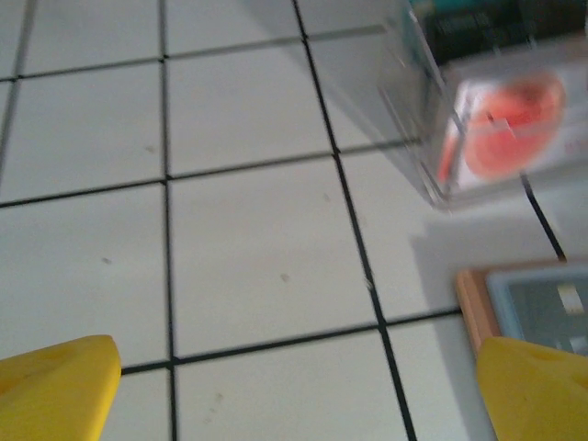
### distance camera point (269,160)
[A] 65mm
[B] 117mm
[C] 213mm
[C]

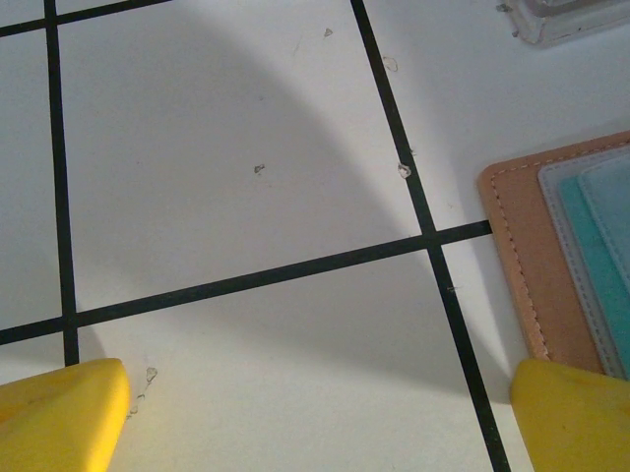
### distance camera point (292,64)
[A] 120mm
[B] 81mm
[A]

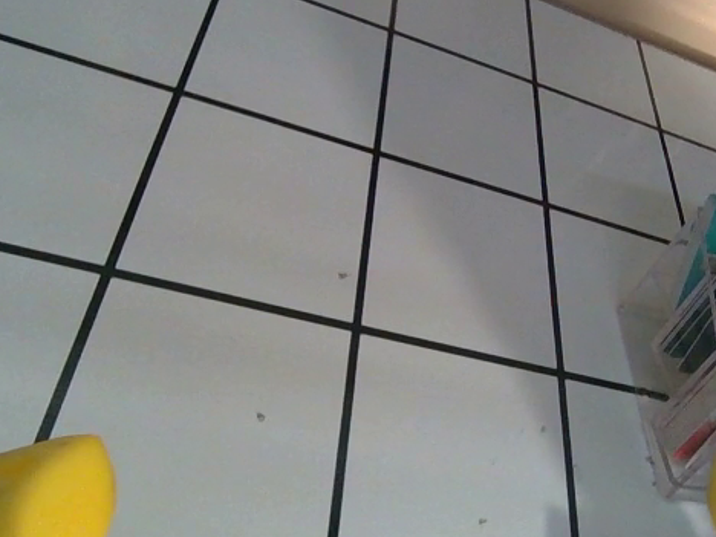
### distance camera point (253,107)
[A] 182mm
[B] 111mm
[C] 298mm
[C]

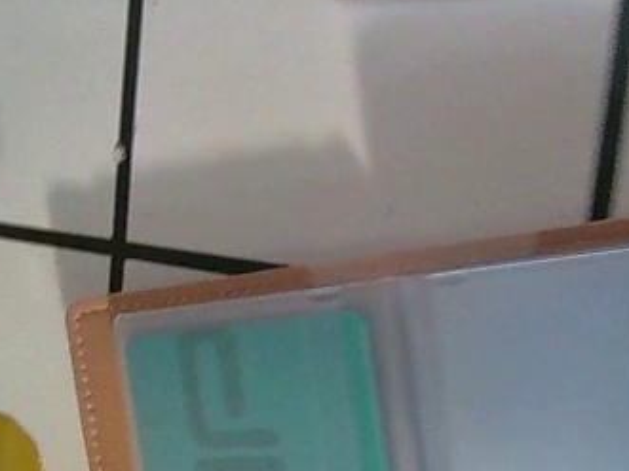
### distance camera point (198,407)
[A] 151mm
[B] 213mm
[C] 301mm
[A]

